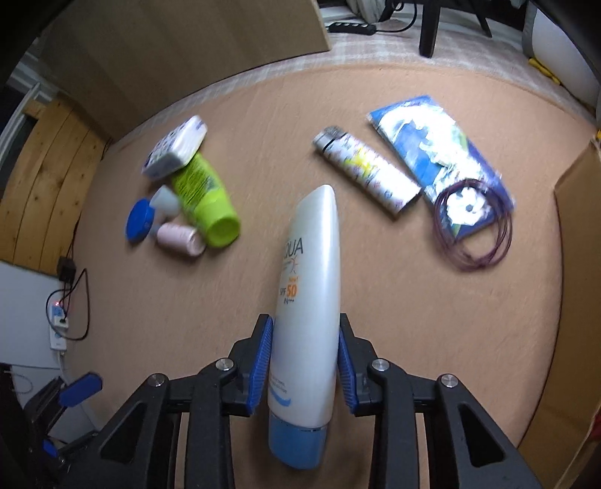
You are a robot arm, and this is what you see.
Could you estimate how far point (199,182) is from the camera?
Approximately 18 cm.
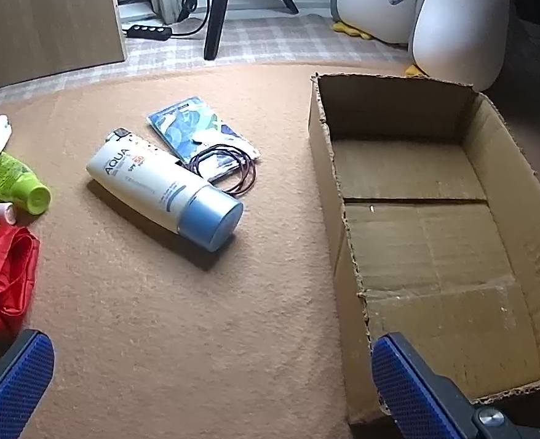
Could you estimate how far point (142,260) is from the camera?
Approximately 27 cm.
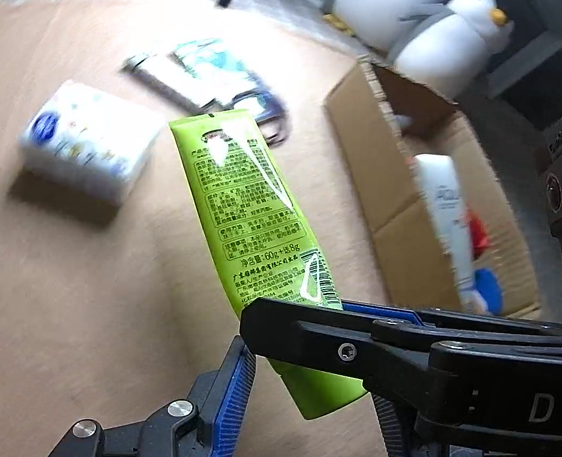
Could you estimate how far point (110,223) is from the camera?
Approximately 17 cm.
